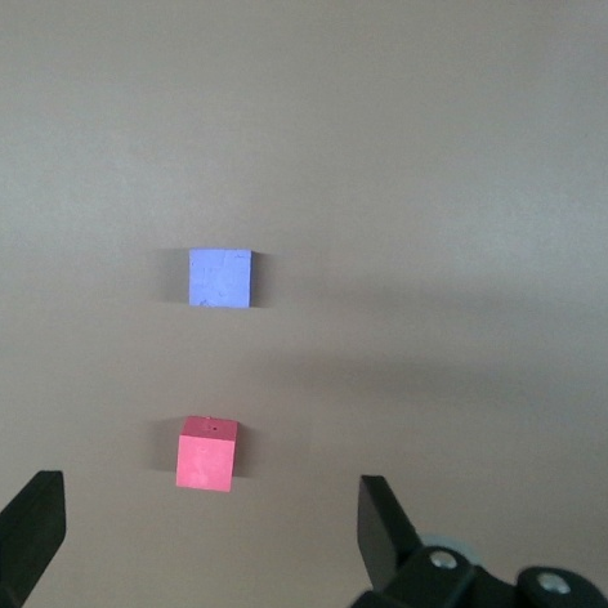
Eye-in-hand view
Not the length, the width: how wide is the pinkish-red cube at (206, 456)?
6.1 centimeters.
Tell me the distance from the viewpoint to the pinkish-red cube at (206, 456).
53.6 centimeters.
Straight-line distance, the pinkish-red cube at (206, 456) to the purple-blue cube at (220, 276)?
19.4 centimeters.
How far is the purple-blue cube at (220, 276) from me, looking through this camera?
50.7 centimeters.
